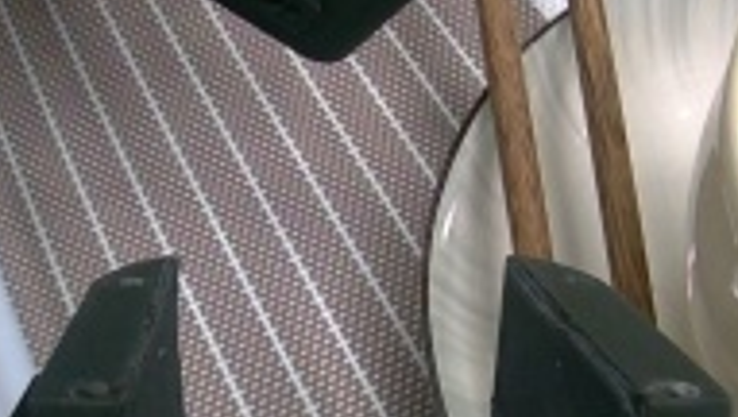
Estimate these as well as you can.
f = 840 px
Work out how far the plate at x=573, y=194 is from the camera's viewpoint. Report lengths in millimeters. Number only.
189
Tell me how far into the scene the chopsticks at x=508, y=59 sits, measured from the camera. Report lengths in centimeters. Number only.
17
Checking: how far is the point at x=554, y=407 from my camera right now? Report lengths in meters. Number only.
0.08
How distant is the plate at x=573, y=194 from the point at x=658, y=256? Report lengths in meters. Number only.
0.02
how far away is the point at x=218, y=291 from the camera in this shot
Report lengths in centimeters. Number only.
19
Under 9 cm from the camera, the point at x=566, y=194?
no
